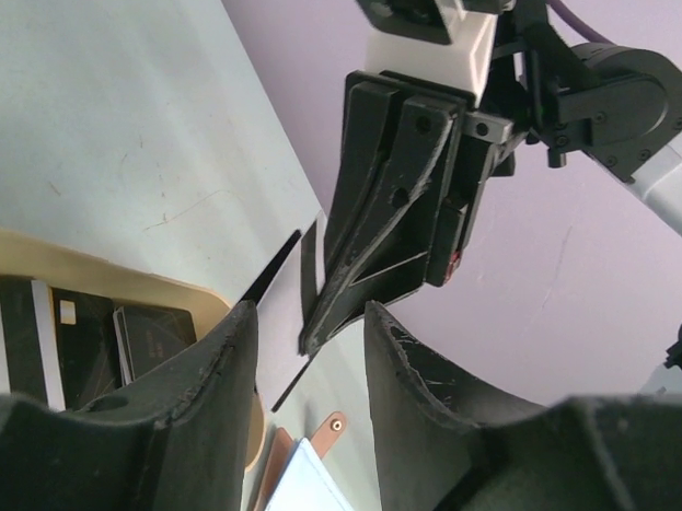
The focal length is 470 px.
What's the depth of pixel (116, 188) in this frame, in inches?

11.5

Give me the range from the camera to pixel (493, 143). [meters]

0.213

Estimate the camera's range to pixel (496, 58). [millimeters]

271

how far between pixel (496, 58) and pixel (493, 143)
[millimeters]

88

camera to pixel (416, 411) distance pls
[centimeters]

7.1

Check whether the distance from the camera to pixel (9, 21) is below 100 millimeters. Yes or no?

No

